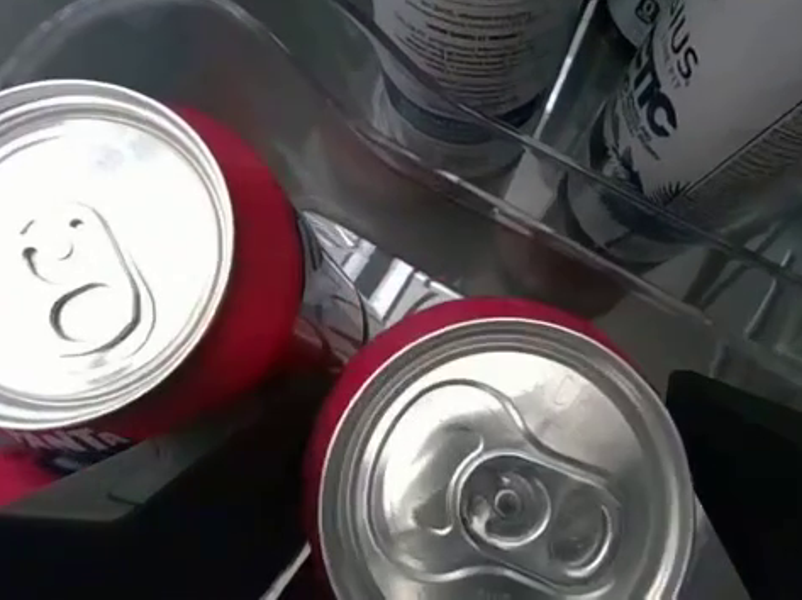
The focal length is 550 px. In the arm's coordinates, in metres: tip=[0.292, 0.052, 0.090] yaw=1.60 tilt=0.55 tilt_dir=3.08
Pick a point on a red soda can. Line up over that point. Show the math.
Red soda can: pixel (107, 278)
Where the gripper would land: (463, 402)
Gap right in the picture ≈ -0.062 m
Gap up in the picture ≈ 0.017 m
Picture right, in the arm's axes = (cos(yaw), sin(yaw)) = (cos(1.60), sin(1.60)) = (-0.029, 1.000)
Picture up, in the arm's axes = (-sin(yaw), cos(yaw)) = (-1.000, -0.029)
Move = gap right · picture right + gap up · picture up = -0.062 · (-0.029, 1.000) + 0.017 · (-1.000, -0.029) = (-0.015, -0.062) m
Target = tip + move = (0.292, 0.052) + (-0.015, -0.062) = (0.277, -0.010) m
Length of the move = √((-0.015)² + (-0.062)²) = 0.064 m
Lined up already (within 0.02 m)? 0.064 ≥ 0.02, so no
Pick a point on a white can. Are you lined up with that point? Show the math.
White can: pixel (780, 75)
Where the gripper would land: (463, 402)
Gap right in the picture ≈ 0.049 m
Gap up in the picture ≈ 0.056 m
Picture right, in the arm's axes = (cos(yaw), sin(yaw)) = (cos(1.60), sin(1.60)) = (-0.029, 1.000)
Picture up, in the arm's axes = (-sin(yaw), cos(yaw)) = (-1.000, -0.029)
Move = gap right · picture right + gap up · picture up = 0.049 · (-0.029, 1.000) + 0.056 · (-1.000, -0.029) = (-0.057, 0.047) m
Target = tip + move = (0.292, 0.052) + (-0.057, 0.047) = (0.235, 0.099) m
Length of the move = √((-0.057)² + 0.047²) = 0.074 m
Lined up (within 0.02 m)? 0.074 ≥ 0.02, so no
